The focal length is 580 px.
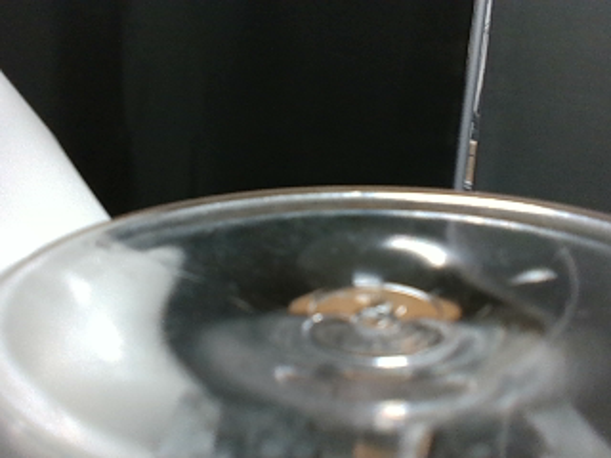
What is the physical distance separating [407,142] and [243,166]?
21.2 cm

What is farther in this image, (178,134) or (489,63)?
(489,63)

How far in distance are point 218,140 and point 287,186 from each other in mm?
98

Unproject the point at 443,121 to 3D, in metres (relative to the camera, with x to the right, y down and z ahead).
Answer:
(0.164, -0.136, 0.746)

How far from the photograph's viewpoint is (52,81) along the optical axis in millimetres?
583

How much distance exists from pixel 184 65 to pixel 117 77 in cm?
6.9

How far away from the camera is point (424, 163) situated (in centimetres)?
75.1

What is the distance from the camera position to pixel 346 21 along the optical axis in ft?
2.197

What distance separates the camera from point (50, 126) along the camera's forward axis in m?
0.594

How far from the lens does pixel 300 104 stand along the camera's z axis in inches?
26.52

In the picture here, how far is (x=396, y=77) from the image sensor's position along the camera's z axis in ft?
2.322

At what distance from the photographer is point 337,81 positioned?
68.3 cm

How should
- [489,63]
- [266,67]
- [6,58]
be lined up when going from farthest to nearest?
[489,63] > [266,67] > [6,58]

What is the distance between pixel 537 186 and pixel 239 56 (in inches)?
15.02

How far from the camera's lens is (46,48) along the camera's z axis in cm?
57.4

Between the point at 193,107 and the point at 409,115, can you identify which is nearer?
the point at 193,107

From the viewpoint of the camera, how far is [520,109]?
0.718 meters

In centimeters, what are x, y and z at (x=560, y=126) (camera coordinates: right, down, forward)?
(28.3, -11.7, 68.0)

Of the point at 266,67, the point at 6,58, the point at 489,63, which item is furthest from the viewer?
the point at 489,63

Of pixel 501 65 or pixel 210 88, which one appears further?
pixel 501 65

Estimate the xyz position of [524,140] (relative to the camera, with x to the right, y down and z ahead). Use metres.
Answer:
(0.255, -0.107, 0.716)

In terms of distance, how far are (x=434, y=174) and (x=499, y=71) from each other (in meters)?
0.149

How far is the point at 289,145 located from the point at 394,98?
0.145 meters
